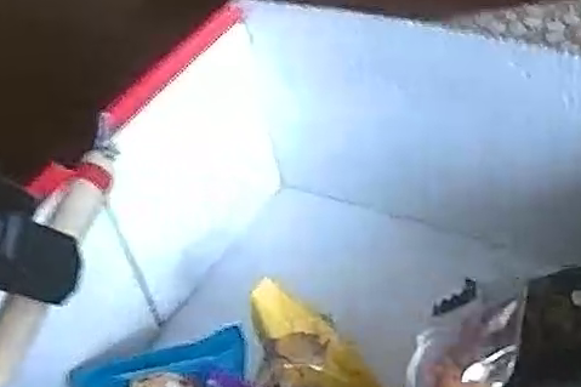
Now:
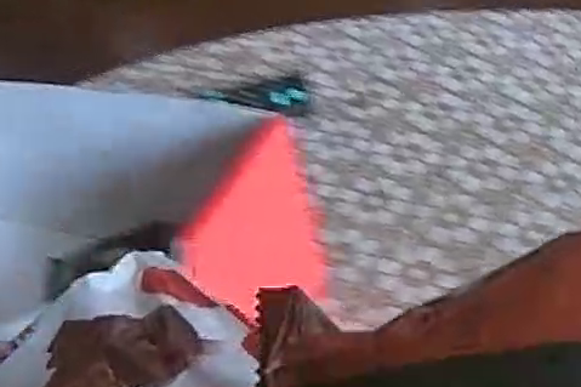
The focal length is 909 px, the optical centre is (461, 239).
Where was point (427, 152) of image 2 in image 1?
out of view
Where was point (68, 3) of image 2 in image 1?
out of view
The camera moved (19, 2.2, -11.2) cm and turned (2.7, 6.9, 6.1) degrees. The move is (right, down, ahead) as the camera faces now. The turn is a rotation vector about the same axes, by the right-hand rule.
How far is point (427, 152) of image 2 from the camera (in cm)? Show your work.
Match in image 1: out of view, so can't triangulate
Depth by eye ≈ 54.8 cm
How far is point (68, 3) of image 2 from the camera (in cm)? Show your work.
Match in image 1: out of view, so can't triangulate
Depth by eye ≈ 189.3 cm
